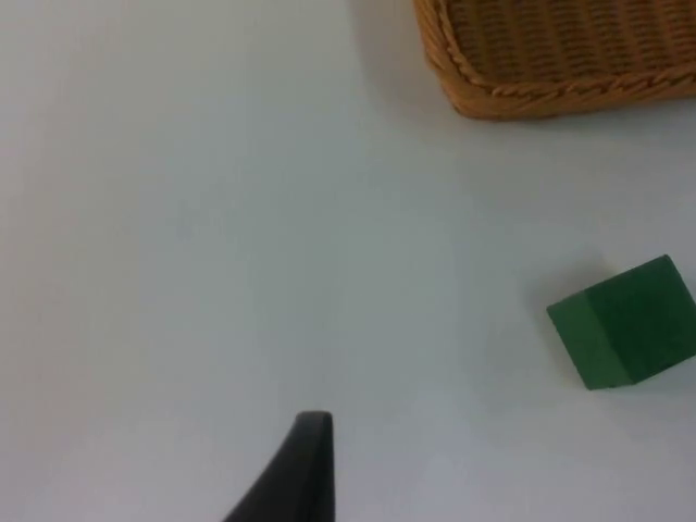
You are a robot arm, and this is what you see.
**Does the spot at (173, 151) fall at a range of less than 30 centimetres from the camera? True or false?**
false

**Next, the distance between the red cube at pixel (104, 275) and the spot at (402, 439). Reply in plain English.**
This photo doesn't show any red cube.

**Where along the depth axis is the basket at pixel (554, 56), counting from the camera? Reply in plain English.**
The camera is separated from the basket at pixel (554, 56) by 39.2 centimetres.

